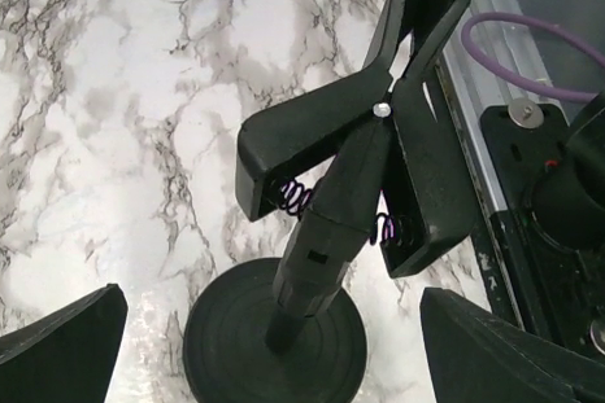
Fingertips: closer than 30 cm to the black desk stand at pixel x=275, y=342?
Yes.
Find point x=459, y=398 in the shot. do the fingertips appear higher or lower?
Higher.
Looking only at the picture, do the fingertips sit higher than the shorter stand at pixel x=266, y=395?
Yes.
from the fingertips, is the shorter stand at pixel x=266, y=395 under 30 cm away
Yes.
